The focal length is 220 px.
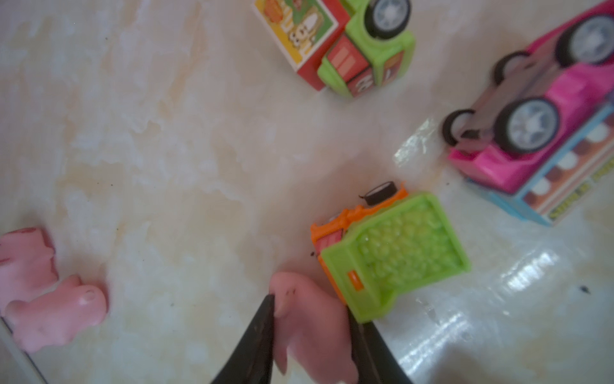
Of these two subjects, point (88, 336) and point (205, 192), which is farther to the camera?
point (88, 336)

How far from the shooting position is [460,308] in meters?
0.088

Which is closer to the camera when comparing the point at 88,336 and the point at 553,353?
the point at 553,353

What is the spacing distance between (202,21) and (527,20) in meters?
0.139

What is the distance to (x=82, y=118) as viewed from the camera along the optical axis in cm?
13.9

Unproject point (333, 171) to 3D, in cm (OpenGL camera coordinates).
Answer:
(1.1, 0.5, -9.8)

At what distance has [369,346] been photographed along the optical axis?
6.5 centimetres

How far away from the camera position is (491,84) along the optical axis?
0.261ft

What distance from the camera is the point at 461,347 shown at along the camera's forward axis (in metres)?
0.089

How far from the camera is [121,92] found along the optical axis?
0.129 meters

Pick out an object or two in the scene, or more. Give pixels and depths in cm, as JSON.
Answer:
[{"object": "pink pig", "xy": [309, 316], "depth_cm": 8.4}, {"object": "floor", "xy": [166, 150], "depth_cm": 12.3}, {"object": "orange truck", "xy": [392, 252], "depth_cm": 6.7}, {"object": "pink truck", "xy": [547, 132], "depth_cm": 5.3}]

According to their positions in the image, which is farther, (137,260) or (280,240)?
(137,260)

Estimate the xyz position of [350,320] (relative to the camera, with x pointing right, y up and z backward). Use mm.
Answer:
(15, -50, -83)

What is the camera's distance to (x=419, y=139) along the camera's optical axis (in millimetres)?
87

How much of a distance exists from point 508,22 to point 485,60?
1.3cm

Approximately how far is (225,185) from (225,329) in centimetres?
7.7

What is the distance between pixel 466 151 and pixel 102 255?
212 millimetres

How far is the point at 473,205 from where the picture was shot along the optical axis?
0.084 m
